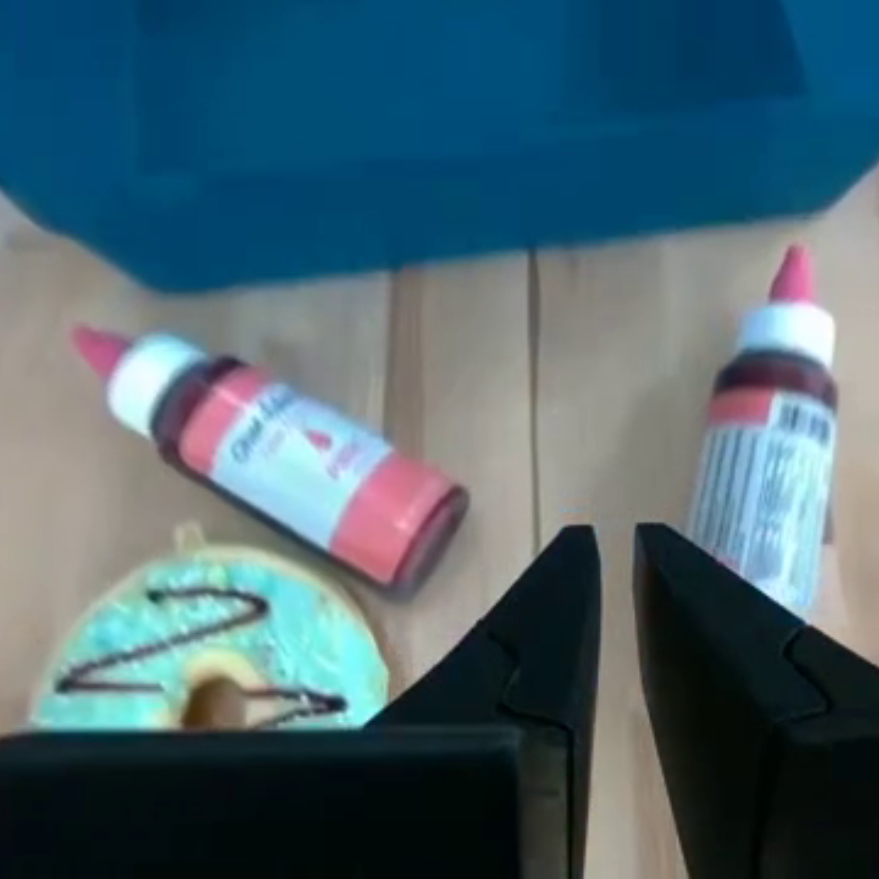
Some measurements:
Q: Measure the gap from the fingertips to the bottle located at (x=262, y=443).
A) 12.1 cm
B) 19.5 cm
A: A) 12.1 cm
